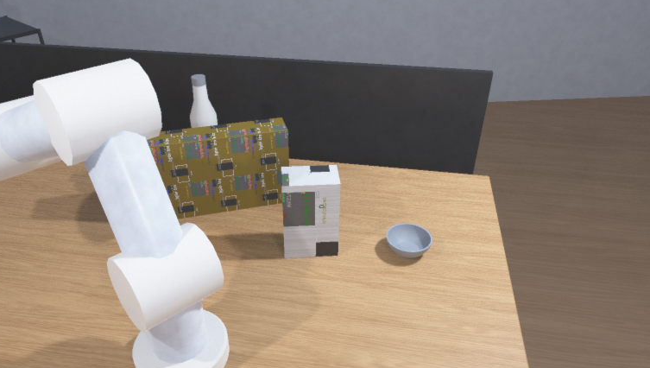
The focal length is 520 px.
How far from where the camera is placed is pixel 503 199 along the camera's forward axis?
8.718 feet

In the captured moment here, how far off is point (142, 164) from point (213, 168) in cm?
39.3

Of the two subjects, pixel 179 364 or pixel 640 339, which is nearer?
pixel 179 364

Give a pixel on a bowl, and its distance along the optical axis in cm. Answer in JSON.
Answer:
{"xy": [408, 239], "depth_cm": 101.7}

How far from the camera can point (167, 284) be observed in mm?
640

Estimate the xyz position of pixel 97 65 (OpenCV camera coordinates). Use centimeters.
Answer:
(-68.1, -35.4, 152.9)

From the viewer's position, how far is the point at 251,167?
41.60 inches

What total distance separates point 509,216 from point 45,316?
2.17m

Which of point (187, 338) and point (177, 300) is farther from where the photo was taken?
point (187, 338)

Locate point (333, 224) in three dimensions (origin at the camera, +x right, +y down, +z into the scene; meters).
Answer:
(0.016, 0.073, 0.940)

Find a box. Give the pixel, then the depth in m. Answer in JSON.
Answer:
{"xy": [222, 166], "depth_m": 1.036}

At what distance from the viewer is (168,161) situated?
99.8 centimetres

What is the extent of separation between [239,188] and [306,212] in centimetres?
21.8

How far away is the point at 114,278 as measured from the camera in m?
0.68

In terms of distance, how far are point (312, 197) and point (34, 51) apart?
1142mm

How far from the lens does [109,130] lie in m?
0.61

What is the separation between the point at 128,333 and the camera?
32.18 inches

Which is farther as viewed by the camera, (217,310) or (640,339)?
(640,339)

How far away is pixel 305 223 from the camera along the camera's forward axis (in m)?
0.93
